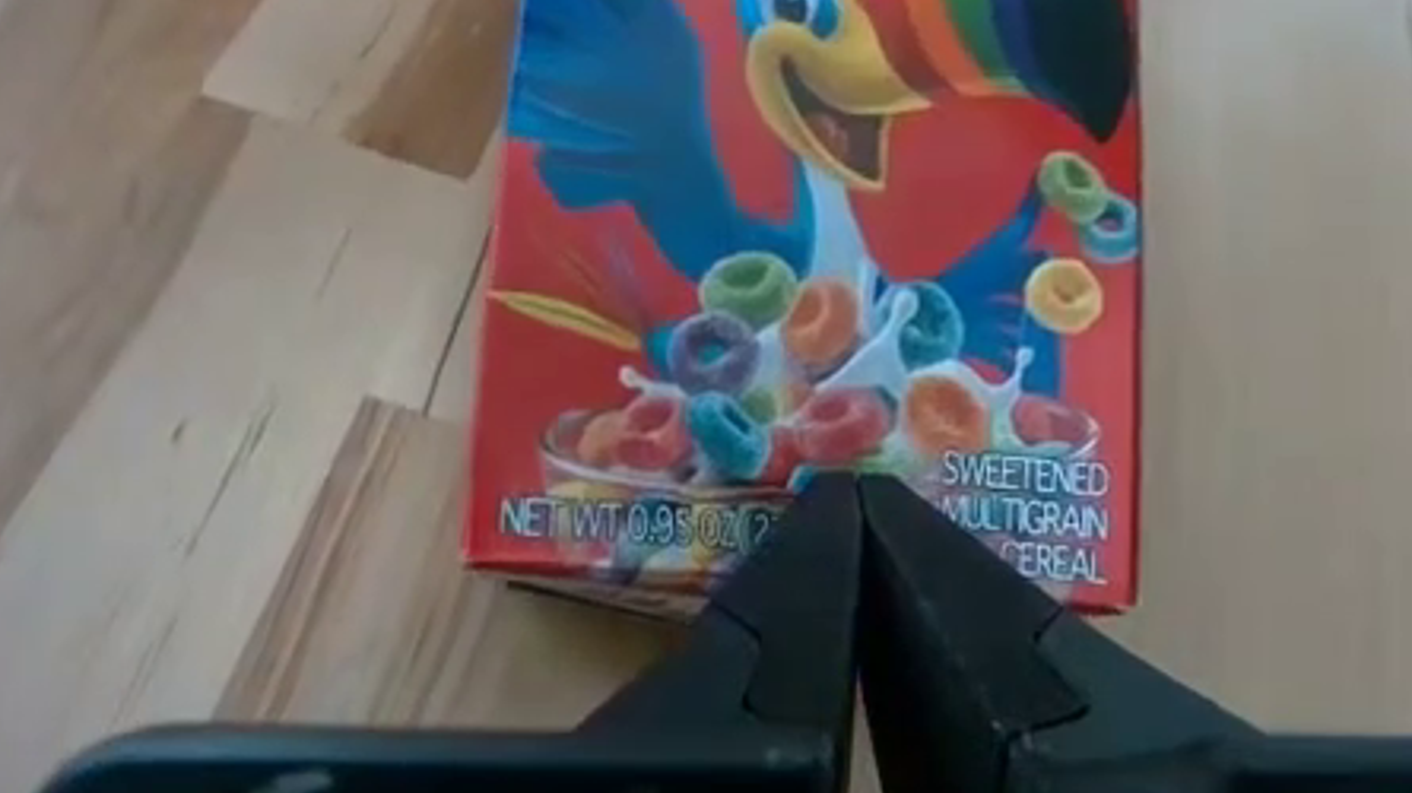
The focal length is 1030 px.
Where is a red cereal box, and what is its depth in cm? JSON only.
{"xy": [813, 277], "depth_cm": 11.8}
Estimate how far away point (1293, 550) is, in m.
0.16
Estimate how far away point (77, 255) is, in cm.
14.3
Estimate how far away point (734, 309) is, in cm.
11.6
